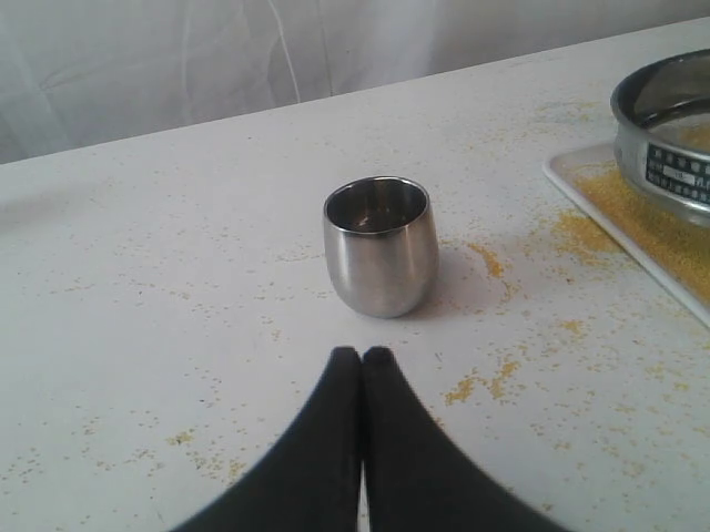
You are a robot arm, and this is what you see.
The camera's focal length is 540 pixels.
Q: How distant is pixel x=184, y=132 from pixel x=285, y=305?
1) 16.0 centimetres
2) 35.9 centimetres
3) 24.0 centimetres
A: 2)
Q: How distant is pixel x=404, y=399 from pixel x=104, y=297?
1) 37.7 centimetres
2) 55.7 centimetres
A: 1)
Q: How distant is pixel x=373, y=133 from pixel x=609, y=412?
1) 38.5 centimetres
2) 19.0 centimetres
3) 78.1 centimetres
A: 1)
Q: Looking at this photo, what's the depth of pixel x=373, y=133?
1) 58.8 centimetres
2) 30.0 centimetres
3) 15.4 centimetres
A: 1)
Q: How much farther off is pixel x=184, y=132 than pixel x=46, y=426?
1) 50.5 centimetres
2) 33.4 centimetres
A: 2)
Q: hey which is further back, pixel x=609, y=412 or pixel x=104, y=297
1) pixel x=609, y=412
2) pixel x=104, y=297
A: 2)
Q: How far off is pixel x=285, y=305 from whoever took this picture?
1) 74.1 centimetres
2) 37.8 centimetres
A: 2)
Q: For this image, determine the depth of pixel x=404, y=399.
1) 9.2 centimetres
2) 13.7 centimetres
A: 1)
